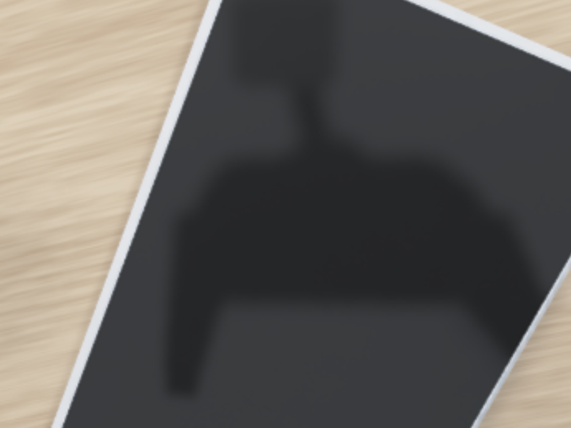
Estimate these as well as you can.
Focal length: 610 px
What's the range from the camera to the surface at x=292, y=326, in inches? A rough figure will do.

4in.

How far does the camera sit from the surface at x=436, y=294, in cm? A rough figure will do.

11cm.

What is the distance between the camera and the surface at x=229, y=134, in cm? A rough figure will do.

10cm.

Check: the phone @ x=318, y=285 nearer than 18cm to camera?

Yes.

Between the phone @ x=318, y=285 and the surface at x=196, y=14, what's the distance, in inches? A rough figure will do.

2in.

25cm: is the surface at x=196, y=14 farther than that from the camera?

No.

